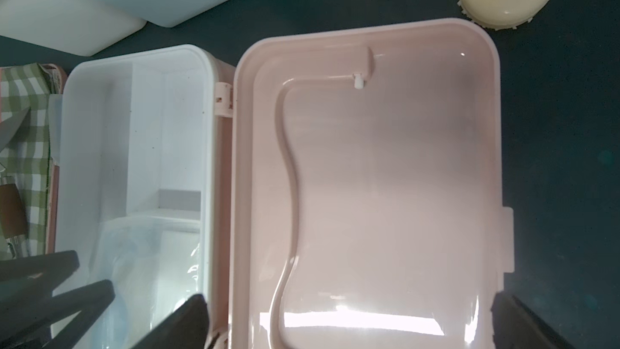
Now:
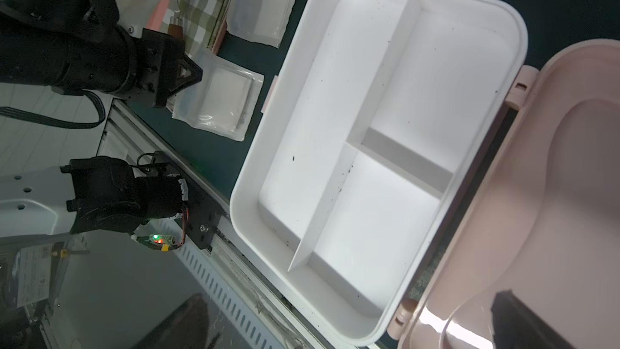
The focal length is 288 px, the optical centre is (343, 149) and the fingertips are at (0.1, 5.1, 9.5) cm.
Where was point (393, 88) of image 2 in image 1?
[165, 146]
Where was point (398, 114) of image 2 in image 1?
[175, 166]
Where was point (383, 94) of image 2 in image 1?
[159, 155]
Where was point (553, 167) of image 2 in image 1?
[285, 147]
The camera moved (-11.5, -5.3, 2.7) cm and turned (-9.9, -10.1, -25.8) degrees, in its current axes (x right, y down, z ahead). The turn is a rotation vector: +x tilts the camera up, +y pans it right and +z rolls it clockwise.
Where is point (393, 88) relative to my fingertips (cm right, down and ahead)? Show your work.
Match in image 1: (165, 146)
Lens distortion: small
With the camera's turn undone = (165, 146) rotated by (9.9, 10.1, 25.8) degrees = (251, 36)
Shift in x = 251 - 393 = -142 px
Pixels from centre = 251 - 343 = -92 px
Depth = (focal length * move right - pixels from centre * move ahead) / shift = (288 * (-11.5) - (-92) * 2.7) / (-142) = (-3312 - (-248.4)) / (-142) = -3063.6 / (-142) = 21.6 cm
Right of the camera ~ 3.8 cm
Down from the camera ~ -4.2 cm
From the fingertips = (right, down, depth) - fingertips = (3.8, -4.2, 21.6) - (0.1, 5.1, 9.5) = (3.7, -9.3, 12.1) cm
If I closed now, would that point be between the fingertips? no
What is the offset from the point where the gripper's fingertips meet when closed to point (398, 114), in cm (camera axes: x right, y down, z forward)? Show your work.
Match in image 1: (175, 166)
Lens distortion: small
With the camera's turn undone = (175, 166) rotated by (9.9, 10.1, 25.8) degrees = (252, 58)
Shift in x = 252 - 398 = -146 px
Pixels from centre = 252 - 343 = -91 px
Depth = (focal length * move right - pixels from centre * move ahead) / shift = (288 * (-11.5) - (-91) * 2.7) / (-146) = (-3312 - (-245.7)) / (-146) = -3066.3 / (-146) = 21.0 cm
Right of the camera ~ 4.0 cm
Down from the camera ~ -2.3 cm
From the fingertips = (right, down, depth) - fingertips = (4.0, -2.3, 21.0) - (0.1, 5.1, 9.5) = (3.9, -7.4, 11.5) cm
If I closed now, would that point be between the fingertips? no
